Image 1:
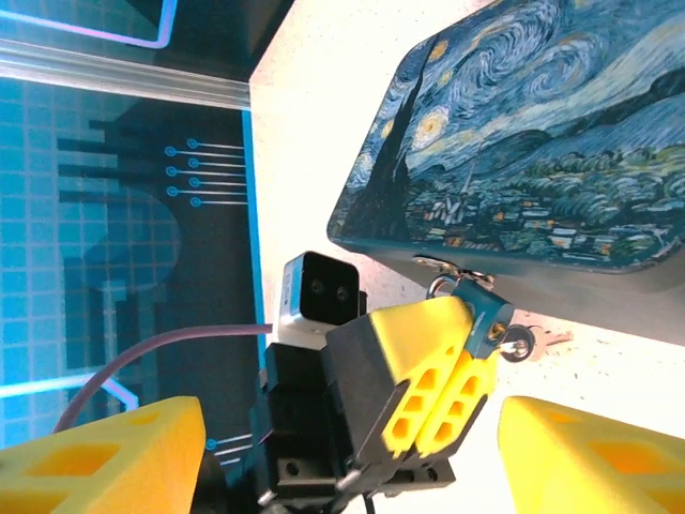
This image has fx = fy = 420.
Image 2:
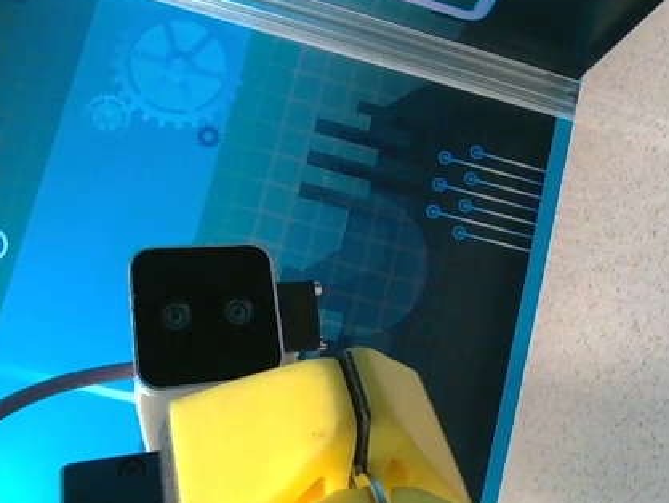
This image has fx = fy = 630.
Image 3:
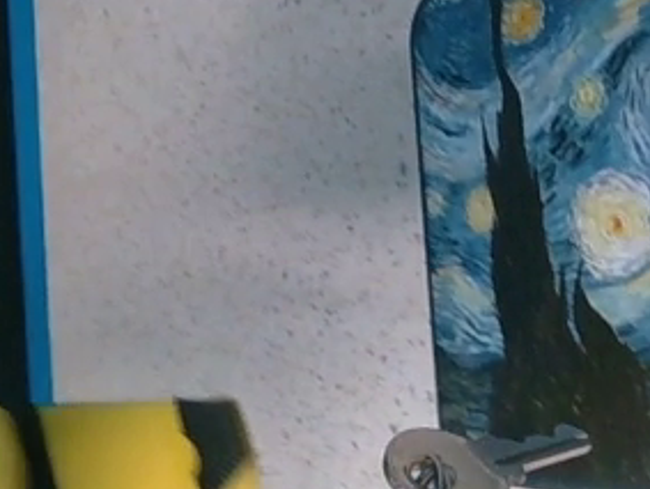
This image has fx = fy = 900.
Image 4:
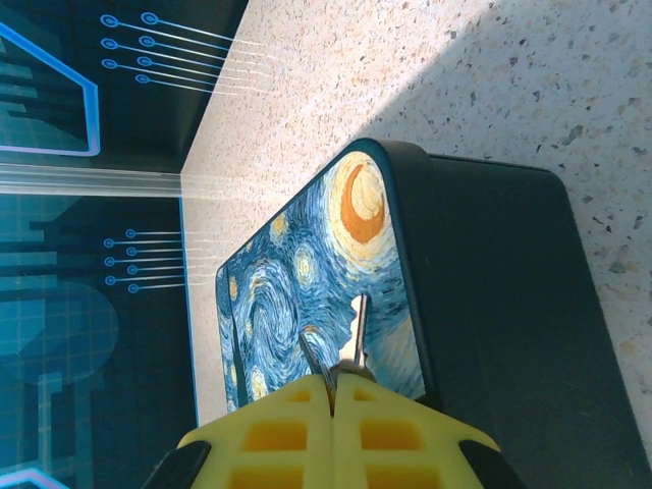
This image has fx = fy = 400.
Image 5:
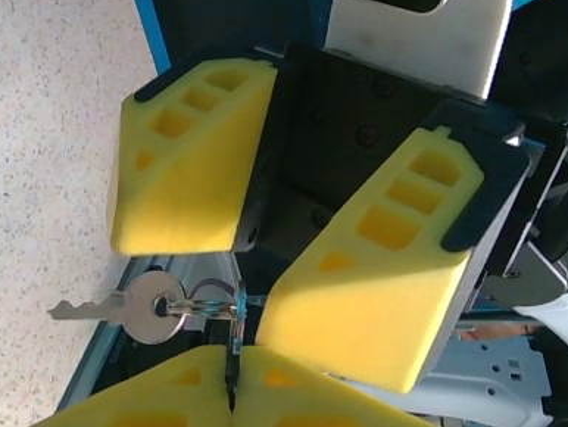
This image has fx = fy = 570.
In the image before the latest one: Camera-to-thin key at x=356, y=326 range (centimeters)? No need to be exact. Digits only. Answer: 11
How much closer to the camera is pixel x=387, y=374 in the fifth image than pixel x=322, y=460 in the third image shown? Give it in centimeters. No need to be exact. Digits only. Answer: 29
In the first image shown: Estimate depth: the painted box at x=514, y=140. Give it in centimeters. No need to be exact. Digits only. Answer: 16
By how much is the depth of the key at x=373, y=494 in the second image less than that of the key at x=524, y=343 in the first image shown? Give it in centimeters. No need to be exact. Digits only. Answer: 17
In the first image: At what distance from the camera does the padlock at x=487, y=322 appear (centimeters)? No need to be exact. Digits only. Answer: 16
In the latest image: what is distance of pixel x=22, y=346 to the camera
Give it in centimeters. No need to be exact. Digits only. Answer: 37
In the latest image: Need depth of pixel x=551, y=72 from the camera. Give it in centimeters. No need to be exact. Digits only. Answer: 20
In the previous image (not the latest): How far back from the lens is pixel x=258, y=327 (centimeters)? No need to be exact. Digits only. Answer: 18
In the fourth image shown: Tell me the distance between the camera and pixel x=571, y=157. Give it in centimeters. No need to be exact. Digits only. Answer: 13
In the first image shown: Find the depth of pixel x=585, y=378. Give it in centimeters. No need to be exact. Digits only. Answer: 23
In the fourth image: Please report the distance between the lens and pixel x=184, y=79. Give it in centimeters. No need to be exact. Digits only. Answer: 54
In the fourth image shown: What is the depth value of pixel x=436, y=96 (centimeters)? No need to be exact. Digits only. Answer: 18
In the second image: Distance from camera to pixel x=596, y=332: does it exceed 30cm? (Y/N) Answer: Y.
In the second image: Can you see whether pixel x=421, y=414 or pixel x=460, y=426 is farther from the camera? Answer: pixel x=460, y=426
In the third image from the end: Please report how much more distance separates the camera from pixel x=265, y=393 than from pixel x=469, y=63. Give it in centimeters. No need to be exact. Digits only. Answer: 22
